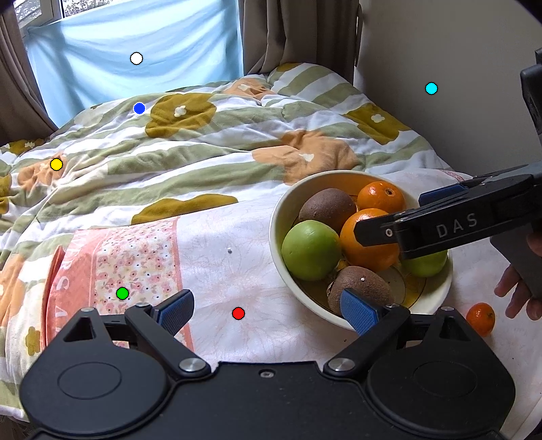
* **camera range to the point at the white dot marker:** 926 mm.
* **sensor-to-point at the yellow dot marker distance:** 633 mm.
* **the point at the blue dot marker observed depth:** 790 mm.
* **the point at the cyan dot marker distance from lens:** 724 mm.
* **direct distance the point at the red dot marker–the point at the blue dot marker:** 921 mm.
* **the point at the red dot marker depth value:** 221 mm.
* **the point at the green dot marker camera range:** 228 mm.
